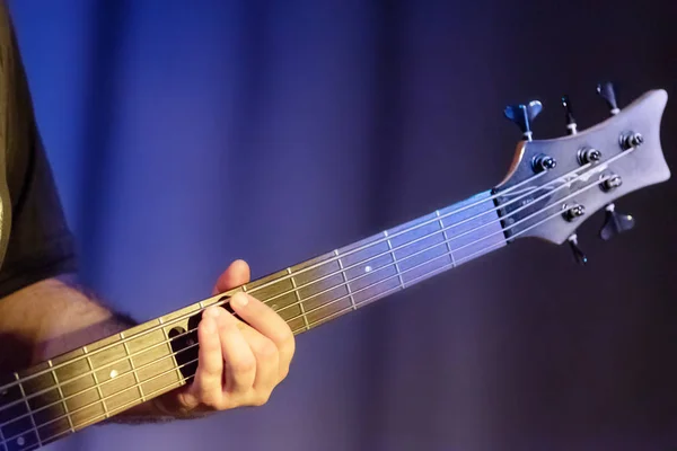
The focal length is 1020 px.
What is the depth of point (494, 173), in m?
1.138
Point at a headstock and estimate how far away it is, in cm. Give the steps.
Pixel: (582, 171)
Opposite edges: (503, 228), (666, 102)
Size in pixels = √((666 − 503)² + (228 − 102)²) = 206 px
True size ≈ 17.2 cm
Depth = focal length × true size ÷ size in pixels = 1020 × 17.2 ÷ 206 = 85.2 cm
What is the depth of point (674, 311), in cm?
111.8
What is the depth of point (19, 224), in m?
0.837
